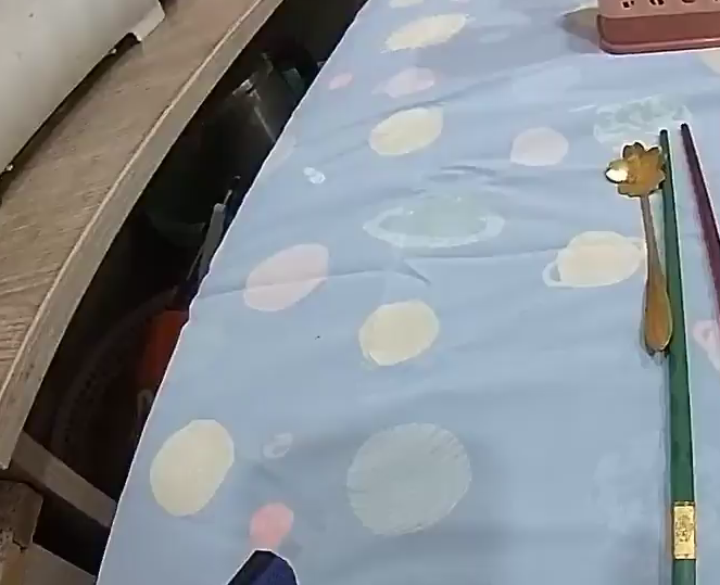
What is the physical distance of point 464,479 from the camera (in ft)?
0.74

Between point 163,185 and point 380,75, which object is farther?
point 163,185

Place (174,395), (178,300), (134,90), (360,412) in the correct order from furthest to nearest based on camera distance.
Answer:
(178,300) → (134,90) → (174,395) → (360,412)

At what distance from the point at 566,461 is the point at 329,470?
92 mm

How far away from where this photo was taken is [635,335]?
0.24 m

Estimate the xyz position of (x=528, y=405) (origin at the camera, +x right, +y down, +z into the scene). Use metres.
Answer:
(0.061, 0.041, 0.236)

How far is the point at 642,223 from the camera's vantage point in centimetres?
27.2

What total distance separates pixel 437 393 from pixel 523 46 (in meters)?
0.27

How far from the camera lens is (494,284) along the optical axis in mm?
282

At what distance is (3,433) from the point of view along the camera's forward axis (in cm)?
26.5

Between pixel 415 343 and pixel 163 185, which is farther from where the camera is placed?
pixel 163 185

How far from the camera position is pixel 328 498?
24.5 cm

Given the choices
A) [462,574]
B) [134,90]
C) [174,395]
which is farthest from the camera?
[134,90]

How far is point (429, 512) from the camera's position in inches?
8.82

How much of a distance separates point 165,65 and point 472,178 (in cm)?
26.4

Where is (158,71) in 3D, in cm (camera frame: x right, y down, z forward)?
(-15.7, -16.0, 46.0)

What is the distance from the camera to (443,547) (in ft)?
0.70

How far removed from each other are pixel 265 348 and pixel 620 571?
190 mm

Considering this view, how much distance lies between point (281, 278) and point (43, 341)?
12.6 cm

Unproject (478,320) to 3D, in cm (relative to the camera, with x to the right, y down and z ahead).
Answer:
(4.9, 1.2, 27.2)

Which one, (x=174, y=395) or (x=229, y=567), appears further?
(x=174, y=395)

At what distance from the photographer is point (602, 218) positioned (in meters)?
0.28

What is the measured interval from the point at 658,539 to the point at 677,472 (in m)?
0.02
